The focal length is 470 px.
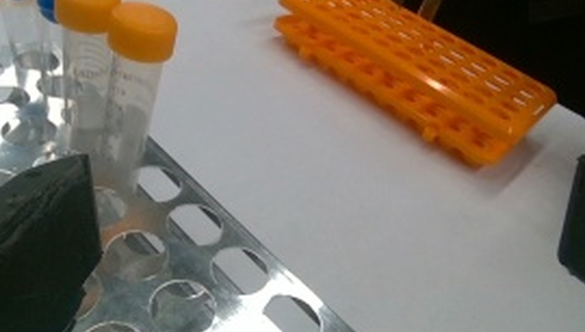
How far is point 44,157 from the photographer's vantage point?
0.165 metres

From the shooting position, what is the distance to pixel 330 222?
29.0 centimetres

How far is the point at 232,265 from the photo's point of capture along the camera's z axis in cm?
15.3

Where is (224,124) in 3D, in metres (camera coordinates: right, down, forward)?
(-0.049, -0.029, 0.336)

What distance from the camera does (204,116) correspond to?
0.337 meters

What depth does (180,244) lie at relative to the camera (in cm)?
15.3

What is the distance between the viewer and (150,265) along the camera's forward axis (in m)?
0.144

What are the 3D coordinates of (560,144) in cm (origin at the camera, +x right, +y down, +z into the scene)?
(25.5, -2.1, 45.4)

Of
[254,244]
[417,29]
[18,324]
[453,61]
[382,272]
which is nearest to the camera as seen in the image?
[18,324]

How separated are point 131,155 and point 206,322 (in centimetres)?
7.1

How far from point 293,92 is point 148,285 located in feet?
0.910

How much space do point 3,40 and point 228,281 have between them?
0.985 feet

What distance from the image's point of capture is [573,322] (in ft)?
0.925

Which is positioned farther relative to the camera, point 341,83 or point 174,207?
point 341,83

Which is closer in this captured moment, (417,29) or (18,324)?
(18,324)

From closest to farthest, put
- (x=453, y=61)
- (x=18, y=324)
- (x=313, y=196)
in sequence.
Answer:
(x=18, y=324) → (x=313, y=196) → (x=453, y=61)

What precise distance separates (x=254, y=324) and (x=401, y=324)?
0.131m

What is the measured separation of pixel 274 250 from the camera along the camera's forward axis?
0.855 ft

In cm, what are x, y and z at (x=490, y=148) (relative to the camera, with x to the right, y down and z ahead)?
(15.3, -1.3, 36.6)

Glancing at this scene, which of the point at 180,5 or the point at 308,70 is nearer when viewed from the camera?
the point at 308,70

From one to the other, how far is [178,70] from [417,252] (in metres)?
0.228

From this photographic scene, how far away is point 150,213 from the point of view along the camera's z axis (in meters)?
0.160

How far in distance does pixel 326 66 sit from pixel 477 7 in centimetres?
83.6
